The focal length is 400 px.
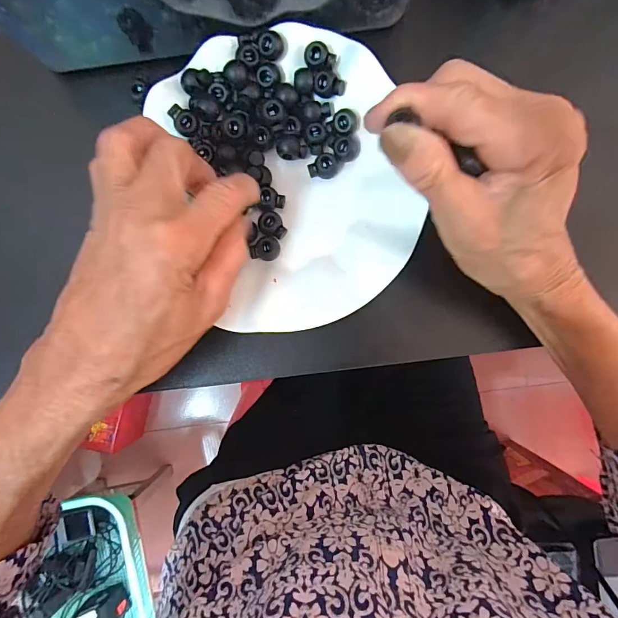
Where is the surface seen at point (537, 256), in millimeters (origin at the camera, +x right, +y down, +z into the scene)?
(104, -24, 181)

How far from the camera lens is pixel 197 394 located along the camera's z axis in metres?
1.13

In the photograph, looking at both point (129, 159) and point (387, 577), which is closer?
point (129, 159)

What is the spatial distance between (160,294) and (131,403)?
883 mm

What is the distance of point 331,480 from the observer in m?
0.35

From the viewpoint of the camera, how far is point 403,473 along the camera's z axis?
1.173 ft

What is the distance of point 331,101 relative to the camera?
0.831 feet

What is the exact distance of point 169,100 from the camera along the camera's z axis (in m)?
0.25

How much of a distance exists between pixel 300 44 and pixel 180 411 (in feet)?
3.39

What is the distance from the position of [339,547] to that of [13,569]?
0.19 metres

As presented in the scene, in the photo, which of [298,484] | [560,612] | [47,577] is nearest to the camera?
[560,612]

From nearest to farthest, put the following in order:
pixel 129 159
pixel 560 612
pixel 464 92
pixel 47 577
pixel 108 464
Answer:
pixel 464 92
pixel 129 159
pixel 560 612
pixel 47 577
pixel 108 464

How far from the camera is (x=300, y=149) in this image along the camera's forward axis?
0.26m

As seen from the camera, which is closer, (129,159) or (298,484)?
(129,159)

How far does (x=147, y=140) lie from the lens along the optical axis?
19.4 centimetres

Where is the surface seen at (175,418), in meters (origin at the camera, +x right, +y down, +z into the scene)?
(-0.371, 0.302, 1.096)

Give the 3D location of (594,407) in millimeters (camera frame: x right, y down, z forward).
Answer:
(174, 61, 241)

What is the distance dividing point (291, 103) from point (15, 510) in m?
0.27

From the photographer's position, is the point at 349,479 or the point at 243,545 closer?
the point at 243,545

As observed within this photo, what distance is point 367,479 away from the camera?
1.171 feet

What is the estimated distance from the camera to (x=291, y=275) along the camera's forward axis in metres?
0.26

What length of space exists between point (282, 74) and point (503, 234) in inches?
6.78

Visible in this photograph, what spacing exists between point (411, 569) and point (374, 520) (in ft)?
0.15
